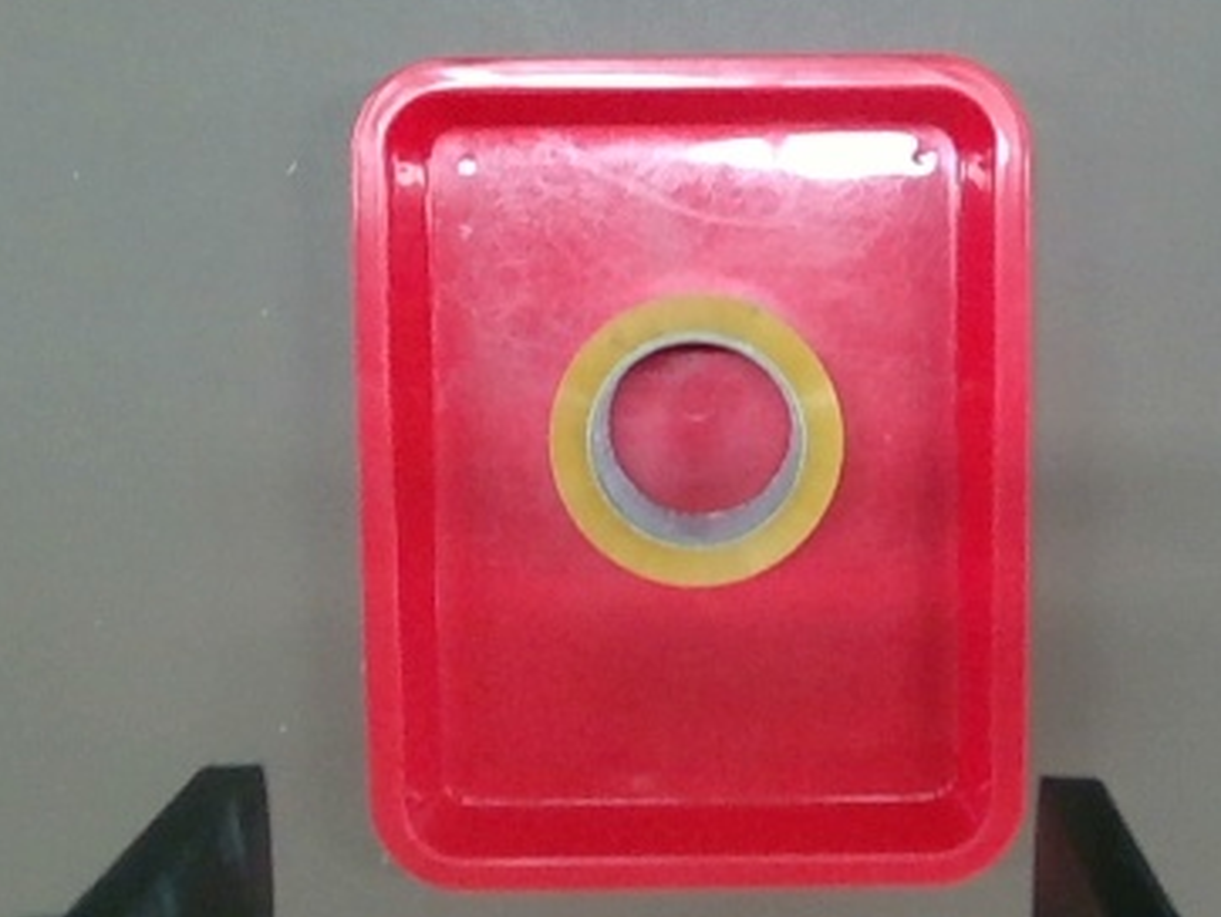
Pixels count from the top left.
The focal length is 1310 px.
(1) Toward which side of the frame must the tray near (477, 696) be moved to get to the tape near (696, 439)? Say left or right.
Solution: Right.
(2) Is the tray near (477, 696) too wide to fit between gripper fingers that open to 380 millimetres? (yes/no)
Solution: No.
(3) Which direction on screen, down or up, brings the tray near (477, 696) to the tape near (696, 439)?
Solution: Up.
